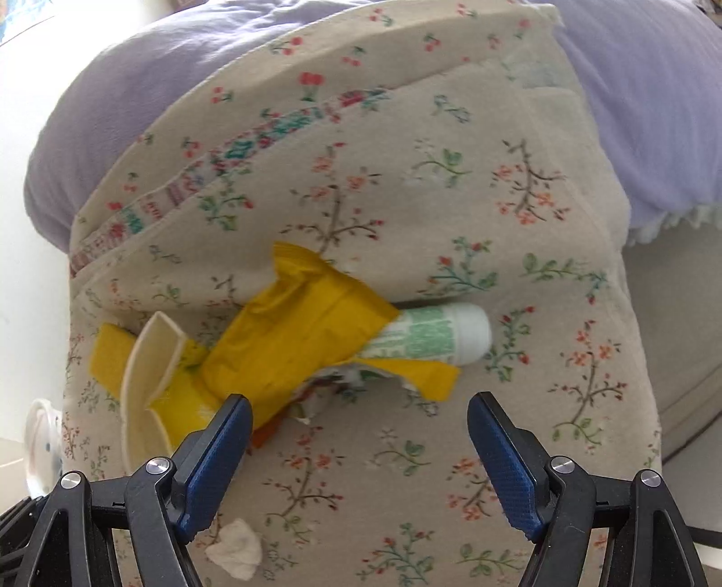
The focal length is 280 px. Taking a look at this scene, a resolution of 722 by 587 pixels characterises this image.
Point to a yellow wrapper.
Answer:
(293, 334)

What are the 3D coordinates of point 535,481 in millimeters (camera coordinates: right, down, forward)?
(45, 46, 52)

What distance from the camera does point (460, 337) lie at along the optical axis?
0.515 ft

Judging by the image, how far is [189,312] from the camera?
0.608ft

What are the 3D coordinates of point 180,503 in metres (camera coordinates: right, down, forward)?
(-0.045, 0.050, 0.047)

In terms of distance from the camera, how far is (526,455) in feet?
0.21

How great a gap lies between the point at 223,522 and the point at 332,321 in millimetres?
219

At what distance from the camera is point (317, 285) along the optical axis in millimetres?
155

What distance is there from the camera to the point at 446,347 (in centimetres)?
15.6

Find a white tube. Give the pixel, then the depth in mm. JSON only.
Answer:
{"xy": [445, 334], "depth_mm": 157}

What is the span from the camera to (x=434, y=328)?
15.8 cm

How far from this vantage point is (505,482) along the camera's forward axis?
0.07 meters

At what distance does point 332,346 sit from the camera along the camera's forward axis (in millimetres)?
154
